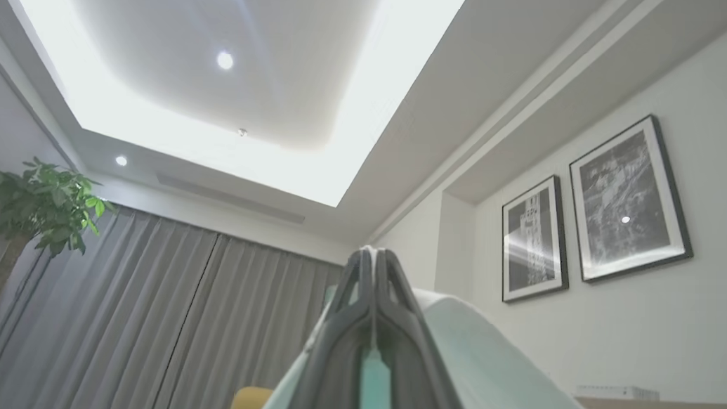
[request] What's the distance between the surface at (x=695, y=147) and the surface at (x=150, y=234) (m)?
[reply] ~4.10 meters
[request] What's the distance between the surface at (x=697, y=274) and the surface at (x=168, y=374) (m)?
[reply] ~3.71 meters
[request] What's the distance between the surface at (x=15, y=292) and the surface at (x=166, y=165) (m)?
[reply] ~1.69 meters
